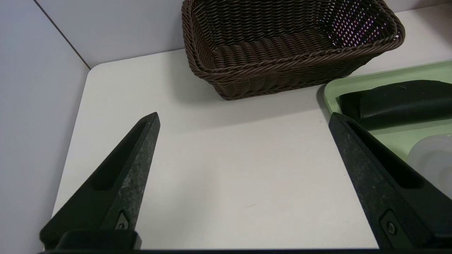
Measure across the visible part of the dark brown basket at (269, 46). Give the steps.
Physical span ~ 27.3 cm
Opposite edges: (185, 49), (391, 49)
Span in pixels = 391 - 185 = 206 px
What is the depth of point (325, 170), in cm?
31.3
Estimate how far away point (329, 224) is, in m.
0.28
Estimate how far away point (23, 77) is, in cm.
32.2
